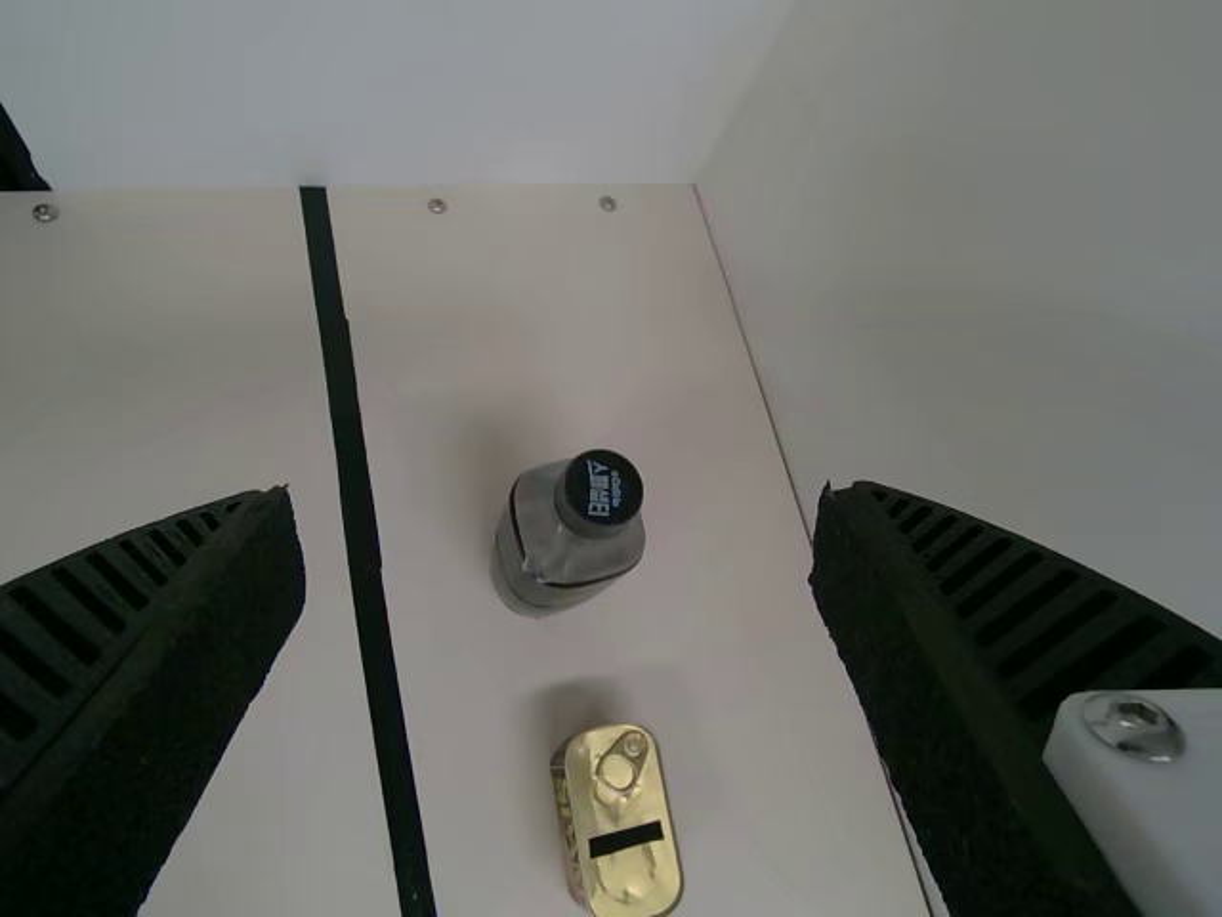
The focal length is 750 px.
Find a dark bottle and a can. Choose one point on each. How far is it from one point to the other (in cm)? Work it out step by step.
Dark bottle: at (569, 533), depth ≈ 36.0 cm
Can: at (621, 854), depth ≈ 40.3 cm
Difference in the image plane ≈ 18.0 cm
Depth difference = 40.3 − 36.0 = 4.3 cm
Straight-line distance = √(difference in the image plane² + depth difference²) = √(18.0² + 4.3²) = 18.5 cm
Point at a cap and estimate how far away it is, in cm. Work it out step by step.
Location: (600, 488)
Edge pixels: (567, 525), (629, 463)
Span in the image = √((629 − 567)² + (525 − 463)²) = 88 px
True span ≈ 4.1 cm
Distance = focal length × true span ÷ span in the image = 750 × 4.1 ÷ 88 = 34.9 cm
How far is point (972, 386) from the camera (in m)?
0.414
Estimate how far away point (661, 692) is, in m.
0.487
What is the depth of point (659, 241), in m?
0.626
